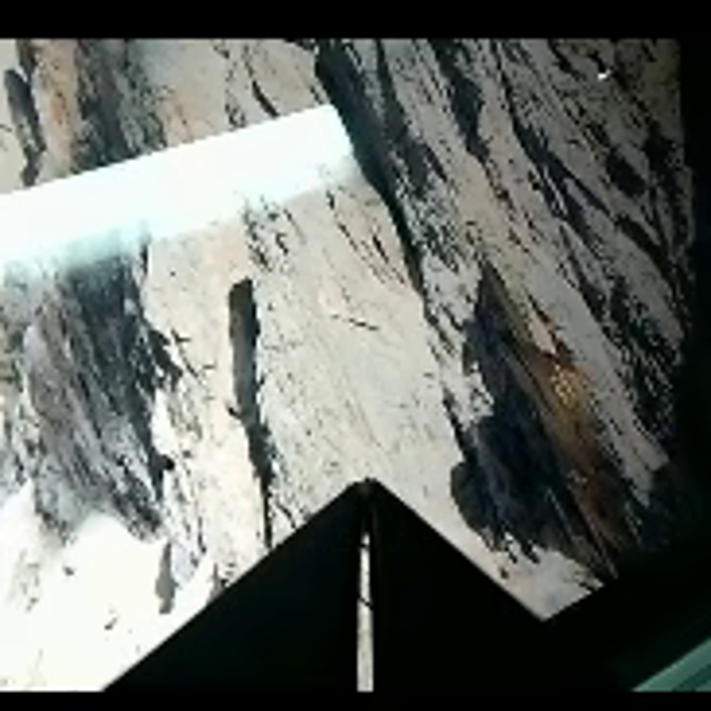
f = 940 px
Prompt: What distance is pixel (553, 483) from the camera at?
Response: Around 59.8 cm.

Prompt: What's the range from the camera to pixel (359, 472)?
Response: Around 55.5 cm.

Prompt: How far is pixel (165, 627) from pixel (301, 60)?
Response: Approximately 35.1 cm.

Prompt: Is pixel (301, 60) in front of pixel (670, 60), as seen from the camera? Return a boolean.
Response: True

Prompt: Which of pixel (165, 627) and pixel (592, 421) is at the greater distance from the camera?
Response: Pixel (592, 421), by depth.

